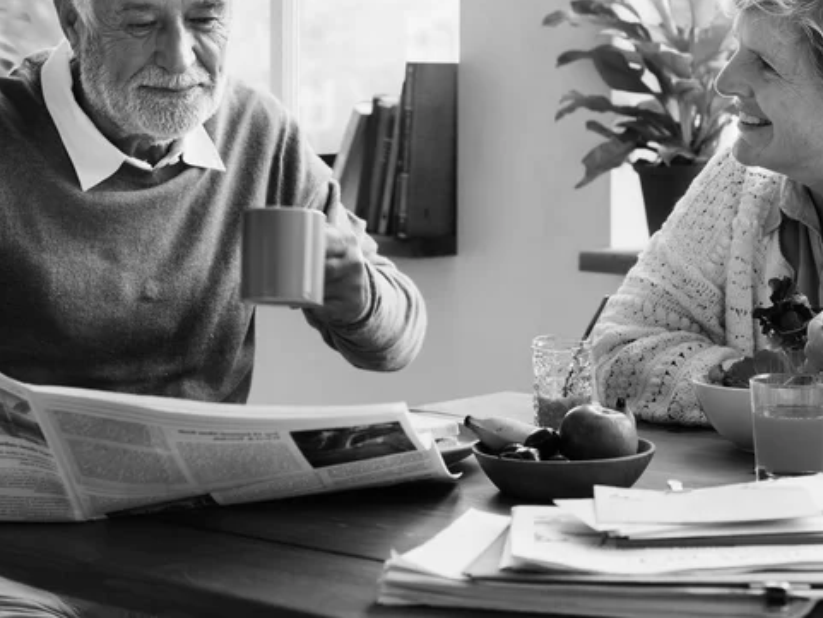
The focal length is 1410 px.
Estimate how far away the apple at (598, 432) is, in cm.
138.0
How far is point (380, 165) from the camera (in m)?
3.69
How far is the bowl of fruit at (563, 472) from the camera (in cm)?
137.5
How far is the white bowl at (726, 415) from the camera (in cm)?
164.6
